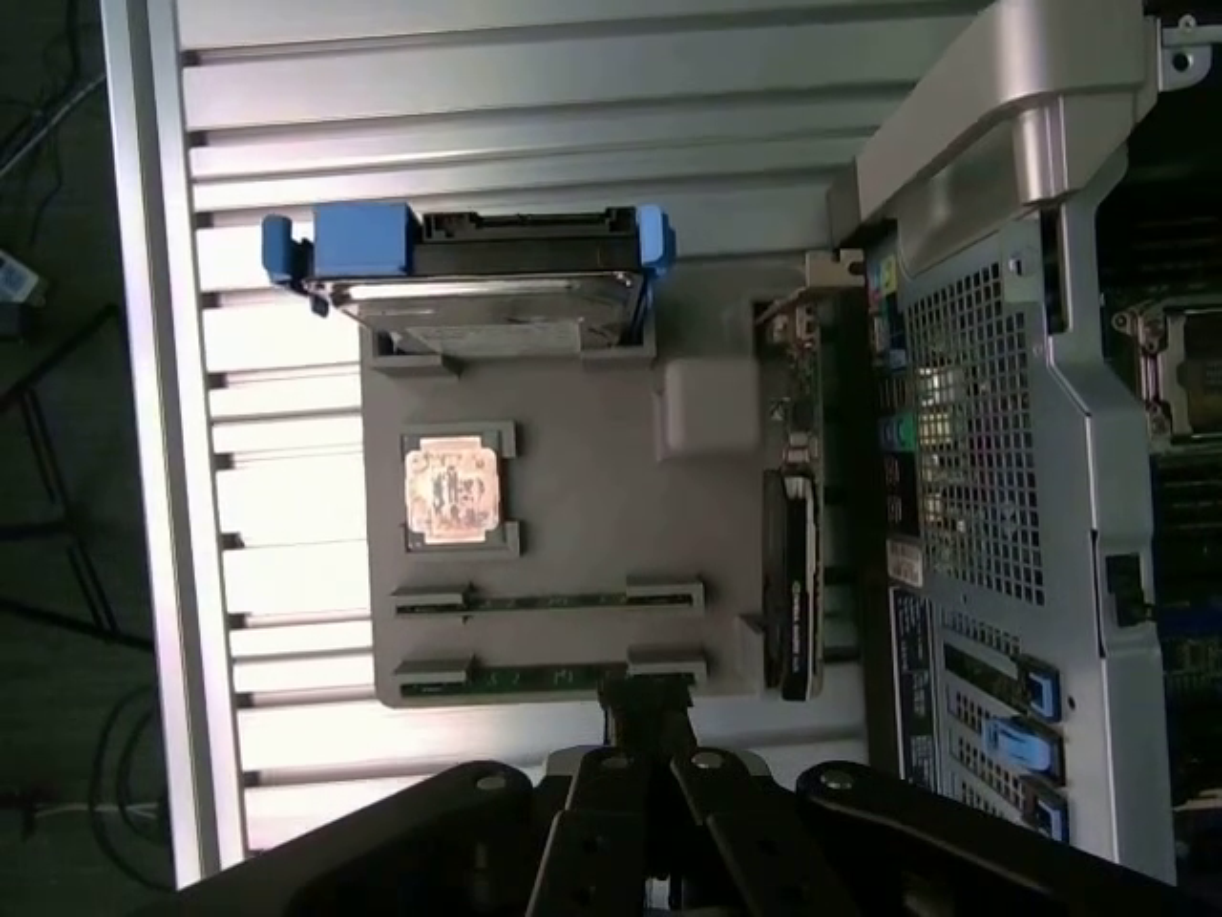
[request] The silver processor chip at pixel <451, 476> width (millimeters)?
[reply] The silver processor chip at pixel <451, 476> is roughly 44 mm across.
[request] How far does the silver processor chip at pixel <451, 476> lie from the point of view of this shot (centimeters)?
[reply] From the viewpoint of this photo, the silver processor chip at pixel <451, 476> is 35.0 cm away.
